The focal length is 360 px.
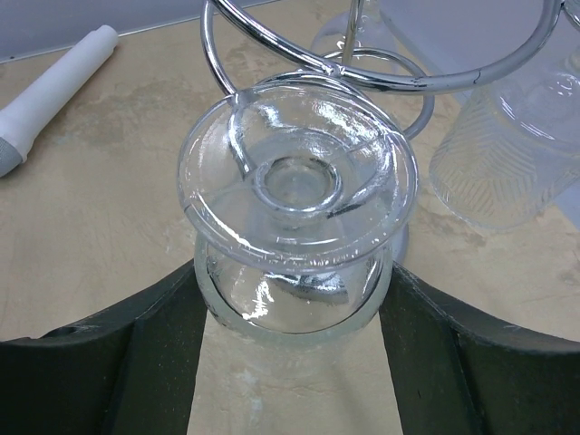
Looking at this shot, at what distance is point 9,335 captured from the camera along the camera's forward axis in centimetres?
28.5

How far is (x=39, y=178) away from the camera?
0.358 metres

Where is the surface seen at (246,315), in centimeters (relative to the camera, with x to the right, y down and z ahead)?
(-1.6, 2.9, 11.1)

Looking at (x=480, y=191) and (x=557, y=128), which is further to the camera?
(x=480, y=191)

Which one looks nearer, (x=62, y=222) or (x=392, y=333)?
(x=392, y=333)

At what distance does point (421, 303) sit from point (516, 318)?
0.910 feet

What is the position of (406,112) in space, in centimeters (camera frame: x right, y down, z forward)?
(13.1, -13.2, 42.6)

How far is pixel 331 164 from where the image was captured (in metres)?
0.092

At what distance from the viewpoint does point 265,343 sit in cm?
11.1

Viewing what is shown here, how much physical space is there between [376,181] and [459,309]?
3.8 cm

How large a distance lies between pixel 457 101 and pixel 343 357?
1.121 feet

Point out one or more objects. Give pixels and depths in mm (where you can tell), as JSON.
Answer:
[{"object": "wine glass rack", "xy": [389, 83]}, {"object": "ribbed glass", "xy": [504, 155]}, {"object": "white cylinder", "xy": [54, 78], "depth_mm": 382}]

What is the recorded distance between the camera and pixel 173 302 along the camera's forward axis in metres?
0.106

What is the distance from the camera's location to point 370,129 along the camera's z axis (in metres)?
0.097

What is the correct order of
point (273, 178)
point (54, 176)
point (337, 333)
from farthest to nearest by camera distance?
point (54, 176)
point (337, 333)
point (273, 178)

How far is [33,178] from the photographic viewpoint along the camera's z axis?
357mm

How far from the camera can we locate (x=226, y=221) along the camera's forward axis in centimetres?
8.3

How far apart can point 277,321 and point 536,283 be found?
1.035 feet
